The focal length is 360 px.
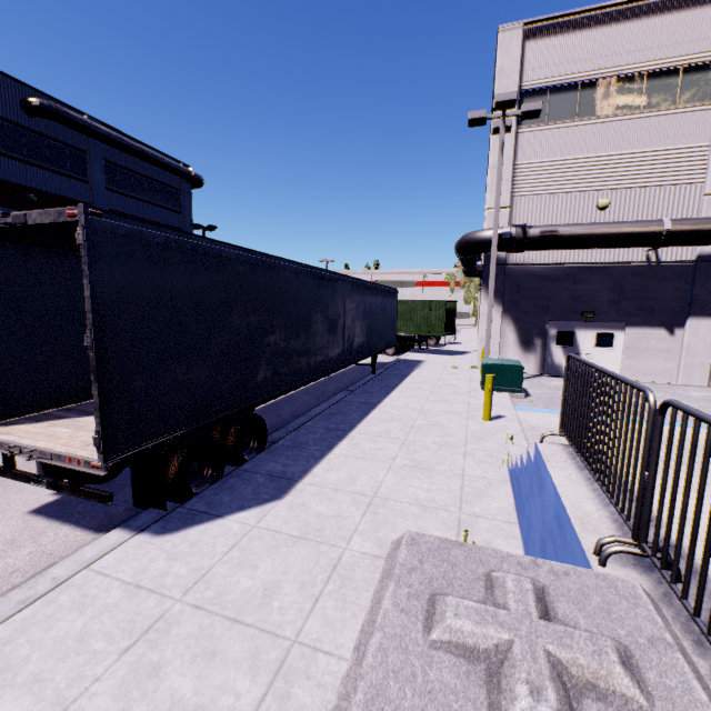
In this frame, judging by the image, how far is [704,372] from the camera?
572 inches

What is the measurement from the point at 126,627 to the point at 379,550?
2.53 meters

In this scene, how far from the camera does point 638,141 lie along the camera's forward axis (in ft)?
47.5

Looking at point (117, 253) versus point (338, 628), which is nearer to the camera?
point (338, 628)

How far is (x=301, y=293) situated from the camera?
8102 mm

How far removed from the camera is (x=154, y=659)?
285cm

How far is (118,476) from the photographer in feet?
21.0

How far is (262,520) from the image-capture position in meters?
4.72

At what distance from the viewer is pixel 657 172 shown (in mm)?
14406

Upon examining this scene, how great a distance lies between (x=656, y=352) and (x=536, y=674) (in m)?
18.8

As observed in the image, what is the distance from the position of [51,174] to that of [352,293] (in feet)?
75.1

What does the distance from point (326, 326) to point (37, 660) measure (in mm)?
7645

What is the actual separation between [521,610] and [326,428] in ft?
24.3

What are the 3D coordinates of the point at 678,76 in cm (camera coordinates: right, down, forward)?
(1266, -1096, 1395)

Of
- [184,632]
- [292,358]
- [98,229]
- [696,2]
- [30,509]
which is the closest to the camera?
[184,632]

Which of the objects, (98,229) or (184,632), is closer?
(184,632)

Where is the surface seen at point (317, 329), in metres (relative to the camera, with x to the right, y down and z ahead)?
(-0.97, -0.66, 9.02)

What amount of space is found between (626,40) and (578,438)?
1942 centimetres

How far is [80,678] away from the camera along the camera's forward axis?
2.69 metres

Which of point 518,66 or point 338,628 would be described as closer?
point 338,628

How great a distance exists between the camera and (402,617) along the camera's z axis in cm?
115

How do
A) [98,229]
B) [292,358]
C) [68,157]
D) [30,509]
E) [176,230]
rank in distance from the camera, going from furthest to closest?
[68,157], [292,358], [30,509], [176,230], [98,229]

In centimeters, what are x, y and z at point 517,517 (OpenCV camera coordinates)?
(223, 223, 490)
